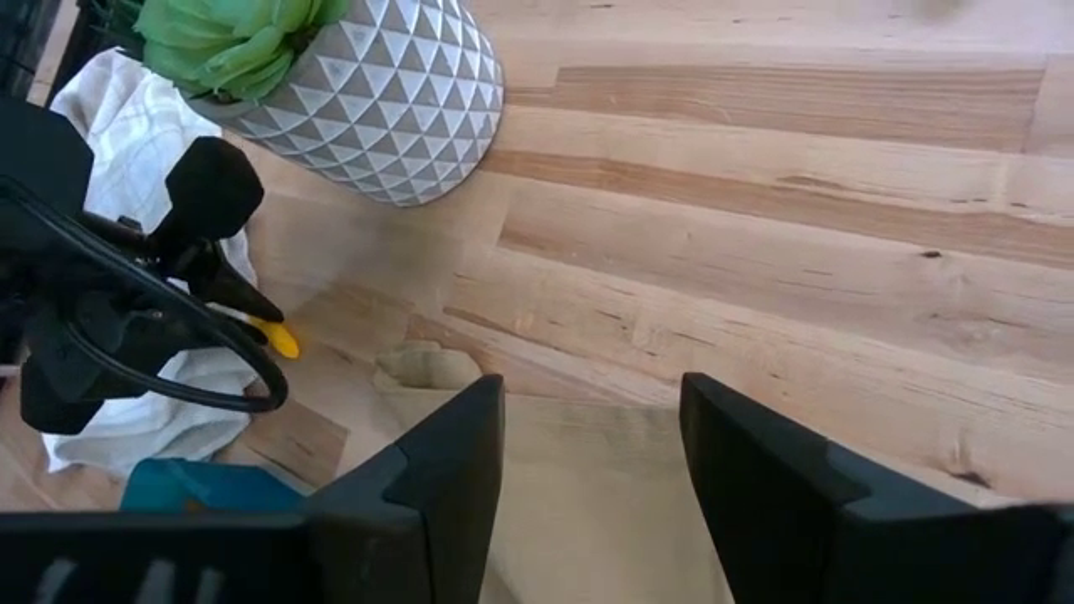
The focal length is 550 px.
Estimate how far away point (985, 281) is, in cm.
22.0
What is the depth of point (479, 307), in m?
0.32
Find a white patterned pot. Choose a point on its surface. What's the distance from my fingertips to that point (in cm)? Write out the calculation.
Where the fingertips would meet: at (600, 395), depth ≈ 10.9 cm
White patterned pot: at (381, 109), depth ≈ 26.0 cm
Ahead = object depth - fingertip depth = 26.0 - 10.9 = 15.1 cm
Right of the fingertips ≈ -9.0 cm
Down from the fingertips ≈ -11.1 cm
Distance = sqrt(ahead^2 + right^2 + down^2) = sqrt(15.1^2 + (-9.0)^2 + (-11.1)^2) = 20.8 cm
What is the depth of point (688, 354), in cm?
26.2
